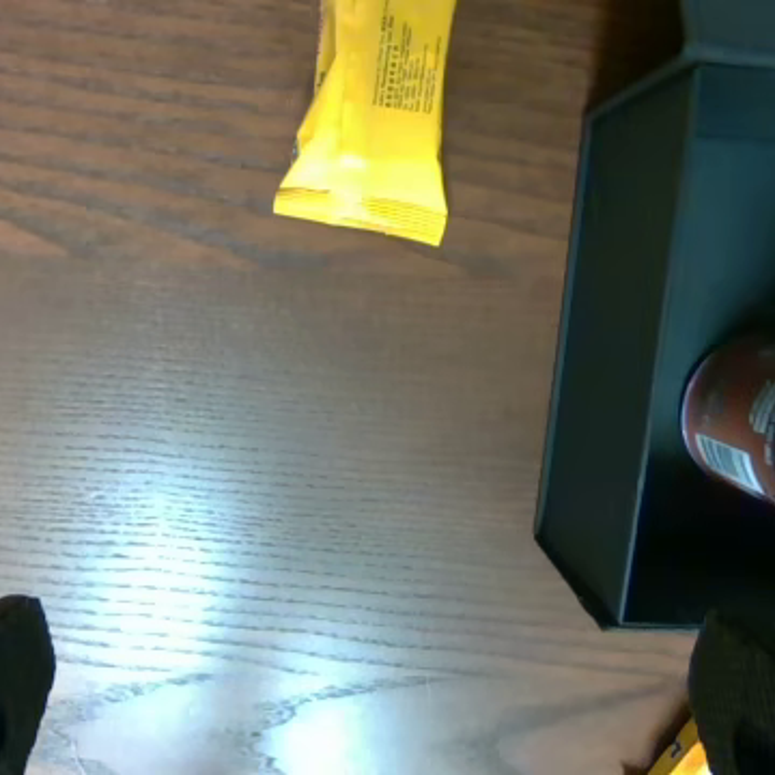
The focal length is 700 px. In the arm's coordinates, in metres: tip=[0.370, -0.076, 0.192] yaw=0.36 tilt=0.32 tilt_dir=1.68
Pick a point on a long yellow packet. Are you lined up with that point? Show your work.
Long yellow packet: at (364, 179)
Going straight down, the gripper lands at: (324, 400)
Gap right in the image: about 0.014 m
Gap up in the image: about 0.086 m
Image right, in the arm's axes = (cos(yaw), sin(yaw)) = (cos(0.36), sin(0.36)) = (0.936, 0.352)
Image up, in the arm's axes = (-sin(yaw), cos(yaw)) = (-0.352, 0.936)
Move = gap right * image right + gap up * image up = 0.014 * (0.936, 0.352) + 0.086 * (-0.352, 0.936) = (-0.017, 0.085) m
New position = tip + move = (0.370, -0.076) + (-0.017, 0.085) = (0.353, 0.009) m
Distance to move = sqrt((-0.017)^2 + 0.085^2) = 0.087 m
Lined up (within 0.02 m)? 0.087 >= 0.02, so no
